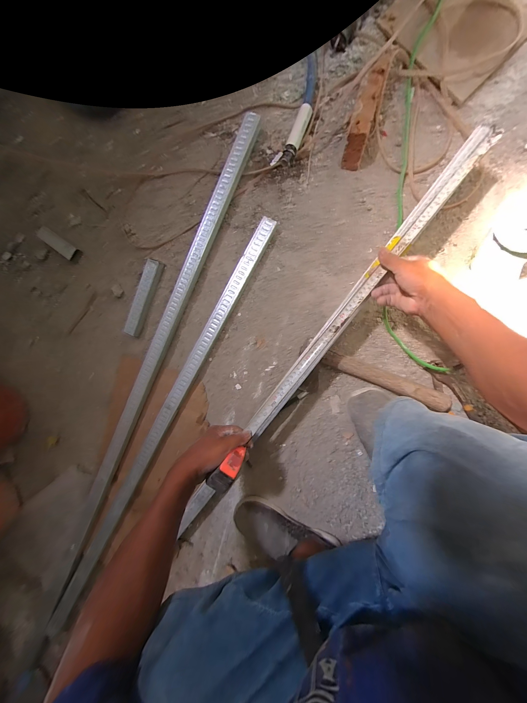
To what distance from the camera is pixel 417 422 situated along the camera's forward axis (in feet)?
0.655

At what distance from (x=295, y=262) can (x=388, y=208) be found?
217mm

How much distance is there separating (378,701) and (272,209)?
652mm

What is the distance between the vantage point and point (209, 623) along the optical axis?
23.8 cm

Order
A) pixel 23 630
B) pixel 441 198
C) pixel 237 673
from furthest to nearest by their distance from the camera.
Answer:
1. pixel 23 630
2. pixel 441 198
3. pixel 237 673

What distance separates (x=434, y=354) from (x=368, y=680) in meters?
0.466

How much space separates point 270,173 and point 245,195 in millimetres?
71

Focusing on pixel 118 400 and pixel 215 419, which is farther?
pixel 118 400

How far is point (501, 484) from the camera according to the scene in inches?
5.37

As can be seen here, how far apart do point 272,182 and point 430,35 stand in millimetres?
382

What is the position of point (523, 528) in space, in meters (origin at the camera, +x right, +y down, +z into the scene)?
(0.141, 0.096, 0.120)

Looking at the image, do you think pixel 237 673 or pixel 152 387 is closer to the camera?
pixel 237 673

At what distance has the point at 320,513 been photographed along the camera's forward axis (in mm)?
518

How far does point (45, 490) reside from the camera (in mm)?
635

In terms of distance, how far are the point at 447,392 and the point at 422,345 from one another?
113 mm

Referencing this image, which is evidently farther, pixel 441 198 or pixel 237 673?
pixel 441 198

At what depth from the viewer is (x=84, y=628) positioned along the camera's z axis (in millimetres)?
228

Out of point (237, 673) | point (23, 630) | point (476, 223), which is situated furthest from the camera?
point (23, 630)

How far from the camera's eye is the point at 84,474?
0.634m

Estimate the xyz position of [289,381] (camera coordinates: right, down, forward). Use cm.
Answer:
(4.9, 5.7, 41.8)

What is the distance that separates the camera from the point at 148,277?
1.721 ft

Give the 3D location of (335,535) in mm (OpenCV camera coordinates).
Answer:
(167, 424, 514)

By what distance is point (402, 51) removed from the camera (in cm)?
43.0
